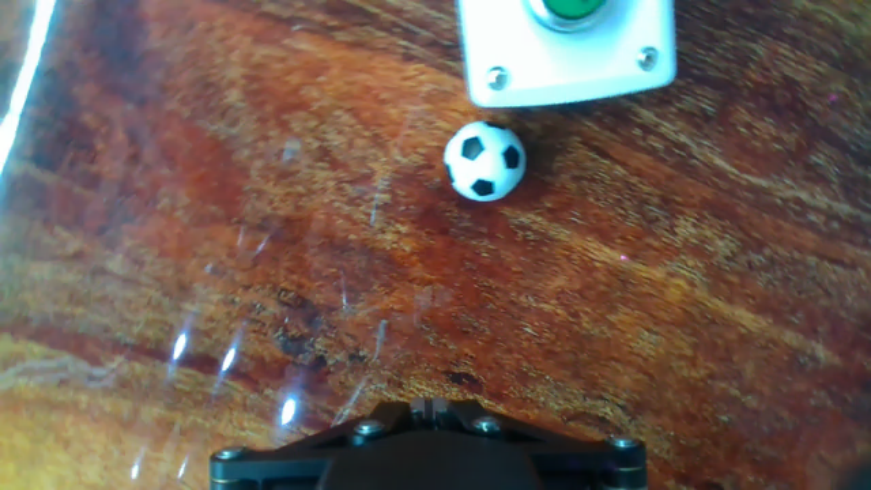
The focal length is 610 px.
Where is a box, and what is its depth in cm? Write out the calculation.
Position in the image: (565, 55)
Opposite edges: (463, 53), (675, 53)
Apparent span = 675 − 463 = 212 px
Actual span ≈ 7.3 cm
Depth = focal length × actual span ÷ apparent span = 610 × 7.3 ÷ 212 = 21.0 cm
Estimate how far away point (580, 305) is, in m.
0.309
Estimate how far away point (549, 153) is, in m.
0.292
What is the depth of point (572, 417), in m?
0.322
